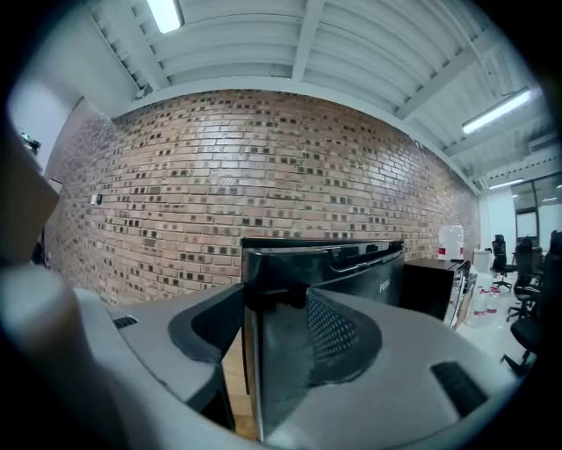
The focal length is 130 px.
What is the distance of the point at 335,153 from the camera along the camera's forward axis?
0.910 m

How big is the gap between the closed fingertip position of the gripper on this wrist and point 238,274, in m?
0.744

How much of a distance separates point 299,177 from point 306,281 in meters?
0.824

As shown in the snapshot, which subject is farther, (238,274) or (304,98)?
(304,98)

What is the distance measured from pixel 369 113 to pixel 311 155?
1000mm

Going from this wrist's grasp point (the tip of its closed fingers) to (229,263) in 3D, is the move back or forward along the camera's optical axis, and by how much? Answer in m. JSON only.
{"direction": "forward", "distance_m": 0.647}

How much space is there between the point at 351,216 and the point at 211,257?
38.40 inches

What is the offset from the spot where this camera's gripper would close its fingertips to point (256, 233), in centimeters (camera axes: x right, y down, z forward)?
(-12.2, 3.4, 68.3)

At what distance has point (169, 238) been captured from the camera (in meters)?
0.721

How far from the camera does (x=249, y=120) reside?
86.2 cm

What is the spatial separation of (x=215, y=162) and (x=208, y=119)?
0.418 meters

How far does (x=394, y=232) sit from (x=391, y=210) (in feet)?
0.624

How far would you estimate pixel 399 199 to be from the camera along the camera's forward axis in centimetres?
95.2

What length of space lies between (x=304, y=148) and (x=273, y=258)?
96.9 cm

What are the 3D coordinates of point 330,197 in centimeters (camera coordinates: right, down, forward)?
(35.9, -14.8, 86.7)

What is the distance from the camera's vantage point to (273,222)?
0.807 metres

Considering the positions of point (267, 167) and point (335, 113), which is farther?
point (335, 113)

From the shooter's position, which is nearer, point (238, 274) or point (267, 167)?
point (238, 274)

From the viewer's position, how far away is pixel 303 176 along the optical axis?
85.9 cm

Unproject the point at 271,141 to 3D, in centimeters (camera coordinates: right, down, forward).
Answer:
(-4.5, -55.2, 86.2)

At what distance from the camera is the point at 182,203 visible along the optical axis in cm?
75.4

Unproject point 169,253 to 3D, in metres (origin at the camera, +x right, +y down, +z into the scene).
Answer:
(-0.708, 0.228, 0.712)

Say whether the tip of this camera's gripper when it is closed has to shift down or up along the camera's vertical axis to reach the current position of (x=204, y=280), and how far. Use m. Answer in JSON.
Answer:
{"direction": "down", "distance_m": 0.335}

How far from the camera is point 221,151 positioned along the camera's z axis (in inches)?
32.15

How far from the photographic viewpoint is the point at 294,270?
110 mm
